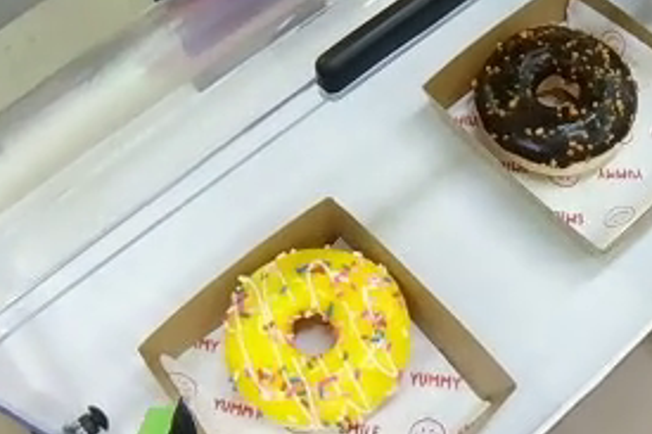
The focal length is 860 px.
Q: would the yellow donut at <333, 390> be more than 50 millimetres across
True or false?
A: True.
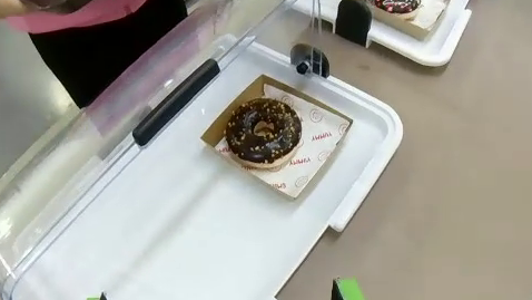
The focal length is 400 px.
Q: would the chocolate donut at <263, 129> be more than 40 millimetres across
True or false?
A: True.
